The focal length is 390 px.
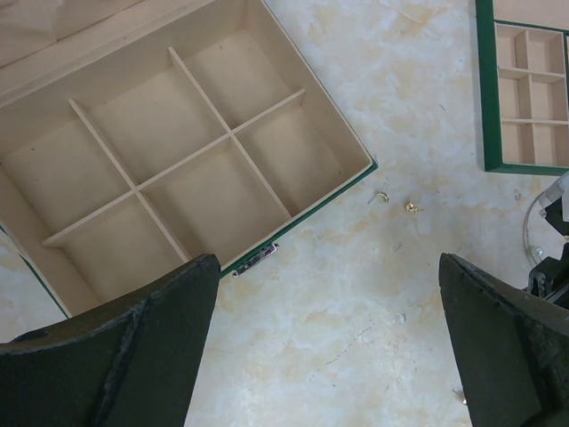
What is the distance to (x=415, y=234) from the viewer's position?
13.56 inches

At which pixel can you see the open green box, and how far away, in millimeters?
(157, 160), 320 millimeters

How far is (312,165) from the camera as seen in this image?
13.27 inches

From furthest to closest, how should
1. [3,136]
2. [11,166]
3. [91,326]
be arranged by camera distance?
[11,166]
[3,136]
[91,326]

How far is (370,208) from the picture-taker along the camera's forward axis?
13.47 inches

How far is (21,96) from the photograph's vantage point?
0.259 m

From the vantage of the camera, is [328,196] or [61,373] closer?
[61,373]

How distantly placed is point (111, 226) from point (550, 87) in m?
0.442

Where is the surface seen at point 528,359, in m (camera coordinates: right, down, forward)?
(0.053, 0.032, 0.077)

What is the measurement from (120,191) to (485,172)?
32.9cm

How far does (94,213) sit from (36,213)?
0.193 feet

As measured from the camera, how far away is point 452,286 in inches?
4.96

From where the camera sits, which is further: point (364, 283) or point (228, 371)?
point (364, 283)

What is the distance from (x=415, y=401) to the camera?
0.328 meters

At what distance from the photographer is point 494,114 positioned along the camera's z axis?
1.150ft

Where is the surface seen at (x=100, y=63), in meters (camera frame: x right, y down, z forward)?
(-0.122, -0.101, 0.271)

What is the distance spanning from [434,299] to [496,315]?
0.876 feet

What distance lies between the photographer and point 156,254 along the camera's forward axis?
1.024 ft
